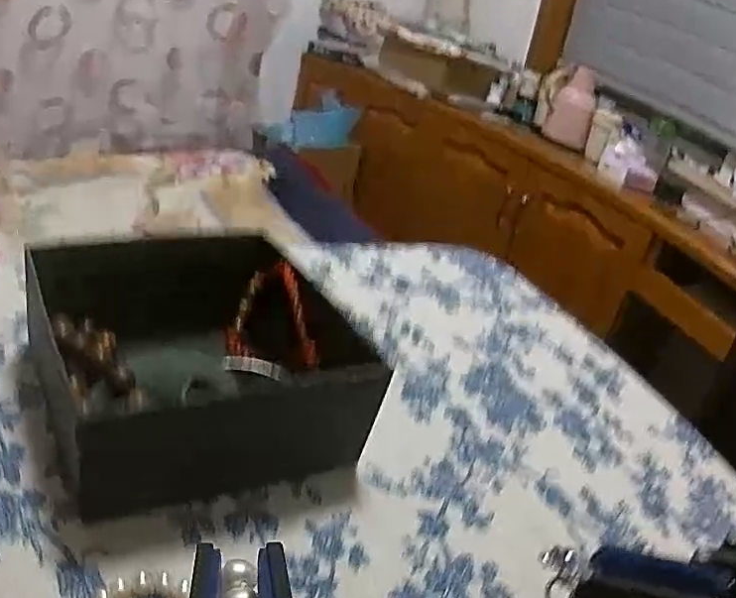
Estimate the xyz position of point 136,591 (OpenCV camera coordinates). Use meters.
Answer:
(-0.077, 0.099, 0.180)

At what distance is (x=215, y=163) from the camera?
4.724ft

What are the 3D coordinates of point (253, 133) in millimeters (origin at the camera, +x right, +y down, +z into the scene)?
(-394, -615, 2159)

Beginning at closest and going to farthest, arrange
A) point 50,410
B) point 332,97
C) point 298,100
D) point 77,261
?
point 50,410 < point 77,261 < point 332,97 < point 298,100

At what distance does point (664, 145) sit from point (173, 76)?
1617 mm

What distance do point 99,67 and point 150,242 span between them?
74.96 inches

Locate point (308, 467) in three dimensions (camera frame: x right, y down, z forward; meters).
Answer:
(-0.025, 0.072, 0.254)

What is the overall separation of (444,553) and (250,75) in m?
2.191

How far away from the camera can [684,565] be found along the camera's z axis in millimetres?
202

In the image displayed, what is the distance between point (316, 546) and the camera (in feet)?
0.742

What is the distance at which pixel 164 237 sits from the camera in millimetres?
296

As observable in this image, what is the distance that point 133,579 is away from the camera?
0.184m

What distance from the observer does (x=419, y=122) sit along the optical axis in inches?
73.11

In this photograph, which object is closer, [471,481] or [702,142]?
[471,481]

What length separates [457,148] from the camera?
1.748 m

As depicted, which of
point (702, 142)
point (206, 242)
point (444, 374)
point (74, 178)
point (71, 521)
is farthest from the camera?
point (702, 142)

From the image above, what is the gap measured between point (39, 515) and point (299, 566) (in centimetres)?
10.3

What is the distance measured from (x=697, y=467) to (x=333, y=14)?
7.343 ft

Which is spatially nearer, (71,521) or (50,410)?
(71,521)

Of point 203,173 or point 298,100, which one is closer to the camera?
point 203,173

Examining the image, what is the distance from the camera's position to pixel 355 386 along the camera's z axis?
0.782ft

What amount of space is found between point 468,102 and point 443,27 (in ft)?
1.546

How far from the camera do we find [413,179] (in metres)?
1.896
